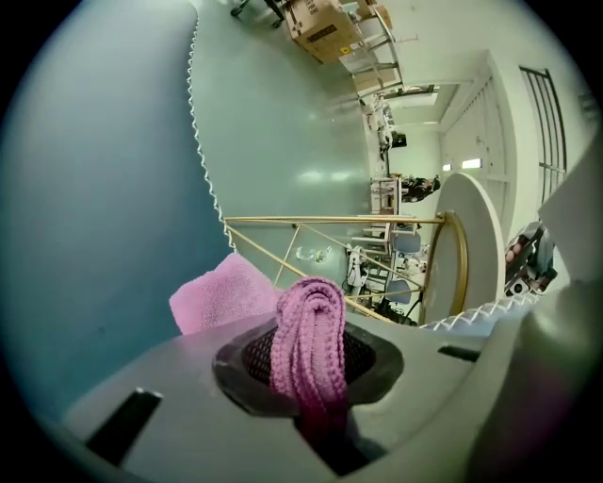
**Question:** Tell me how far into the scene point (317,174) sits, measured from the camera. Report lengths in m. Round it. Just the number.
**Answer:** 1.02

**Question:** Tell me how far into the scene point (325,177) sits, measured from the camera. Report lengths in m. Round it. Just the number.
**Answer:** 1.11

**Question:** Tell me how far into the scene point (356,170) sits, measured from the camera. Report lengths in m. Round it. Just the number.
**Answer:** 1.70

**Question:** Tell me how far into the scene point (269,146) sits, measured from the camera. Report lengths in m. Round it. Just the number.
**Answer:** 0.65

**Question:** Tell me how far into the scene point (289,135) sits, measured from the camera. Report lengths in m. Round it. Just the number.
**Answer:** 0.74

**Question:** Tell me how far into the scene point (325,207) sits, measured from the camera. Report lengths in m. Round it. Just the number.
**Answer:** 1.13

